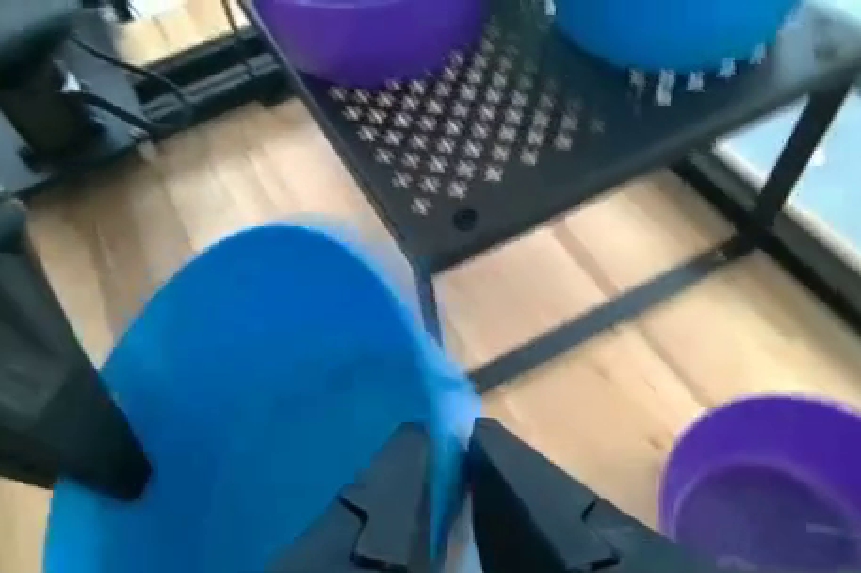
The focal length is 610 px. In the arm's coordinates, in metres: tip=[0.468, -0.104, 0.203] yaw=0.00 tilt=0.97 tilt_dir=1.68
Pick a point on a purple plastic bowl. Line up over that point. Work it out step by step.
Purple plastic bowl: at (360, 44)
Going straight down, the gripper lands at: (454, 447)
Error right in the picture: about -0.030 m
Error up in the picture: about 0.192 m
Picture right, in the arm's axes = (cos(yaw), sin(yaw)) = (cos(0.00), sin(0.00)) = (1.000, 0.000)
Picture up, in the arm's axes = (-sin(yaw), cos(yaw)) = (0.000, 1.000)
Move = error right * picture right + error up * picture up = -0.030 * (1.000, 0.000) + 0.192 * (0.000, 1.000) = (-0.030, 0.192) m
Goal = tip + move = (0.468, -0.104) + (-0.030, 0.192) = (0.438, 0.088) m
Length of the move = sqrt((-0.030)^2 + 0.192^2) = 0.194 m
Lined up before the move (within 0.02 m)? 0.194 >= 0.02, so no
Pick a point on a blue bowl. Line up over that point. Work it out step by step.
Blue bowl: at (641, 34)
Going straight down, the gripper lands at: (454, 447)
Error right in the picture: about 0.079 m
Error up in the picture: about 0.184 m
Picture right, in the arm's axes = (cos(yaw), sin(yaw)) = (cos(0.00), sin(0.00)) = (1.000, 0.000)
Picture up, in the arm's axes = (-sin(yaw), cos(yaw)) = (0.000, 1.000)
Move = error right * picture right + error up * picture up = 0.079 * (1.000, 0.000) + 0.184 * (0.000, 1.000) = (0.079, 0.184) m
Goal = tip + move = (0.468, -0.104) + (0.079, 0.184) = (0.547, 0.080) m
Length of the move = sqrt(0.079^2 + 0.184^2) = 0.200 m
Lined up before the move (within 0.02 m)? 0.200 >= 0.02, so no
